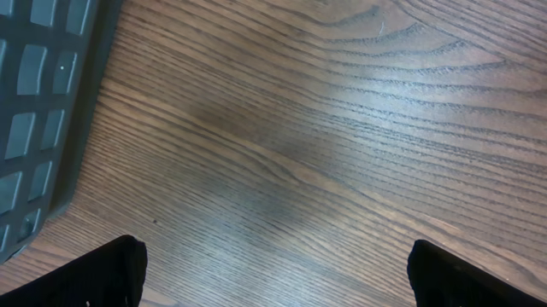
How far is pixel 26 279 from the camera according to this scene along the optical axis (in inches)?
10.19

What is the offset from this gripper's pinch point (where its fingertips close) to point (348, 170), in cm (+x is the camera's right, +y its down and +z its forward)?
(5.7, -2.2, 11.5)

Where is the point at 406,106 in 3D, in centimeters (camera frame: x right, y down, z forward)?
(9.4, -3.4, 19.7)

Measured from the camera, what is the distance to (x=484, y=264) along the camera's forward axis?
0.699ft

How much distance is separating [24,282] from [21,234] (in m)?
0.127

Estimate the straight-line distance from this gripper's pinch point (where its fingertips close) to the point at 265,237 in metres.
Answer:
0.136

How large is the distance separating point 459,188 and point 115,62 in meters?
0.276

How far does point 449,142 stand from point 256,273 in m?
0.182

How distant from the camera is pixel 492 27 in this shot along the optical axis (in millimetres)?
183

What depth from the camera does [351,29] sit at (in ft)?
0.629

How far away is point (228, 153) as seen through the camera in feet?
0.710

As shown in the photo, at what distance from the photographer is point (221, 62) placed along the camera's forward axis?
0.670 feet

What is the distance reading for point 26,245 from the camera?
193mm

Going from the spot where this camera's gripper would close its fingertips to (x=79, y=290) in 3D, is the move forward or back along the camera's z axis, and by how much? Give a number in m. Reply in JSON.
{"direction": "back", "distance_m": 0.027}

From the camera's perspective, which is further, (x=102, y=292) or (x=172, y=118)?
(x=172, y=118)

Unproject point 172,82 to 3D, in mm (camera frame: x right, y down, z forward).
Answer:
(-77, -55, 210)

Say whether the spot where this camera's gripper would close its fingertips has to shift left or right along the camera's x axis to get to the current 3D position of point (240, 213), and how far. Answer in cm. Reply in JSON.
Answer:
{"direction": "left", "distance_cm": 2.6}

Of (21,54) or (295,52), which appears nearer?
(21,54)

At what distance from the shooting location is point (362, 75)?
0.644 ft

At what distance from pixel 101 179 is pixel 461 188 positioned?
0.935 feet

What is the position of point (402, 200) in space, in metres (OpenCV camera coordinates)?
(0.097, 0.036, 0.210)

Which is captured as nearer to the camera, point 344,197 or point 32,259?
point 344,197

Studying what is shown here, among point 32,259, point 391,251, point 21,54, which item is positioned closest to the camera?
point 21,54

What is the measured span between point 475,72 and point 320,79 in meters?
0.106

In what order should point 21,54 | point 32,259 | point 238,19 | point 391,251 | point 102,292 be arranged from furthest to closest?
point 32,259
point 391,251
point 238,19
point 21,54
point 102,292

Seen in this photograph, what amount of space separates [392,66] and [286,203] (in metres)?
0.127

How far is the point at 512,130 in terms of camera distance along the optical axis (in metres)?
0.193
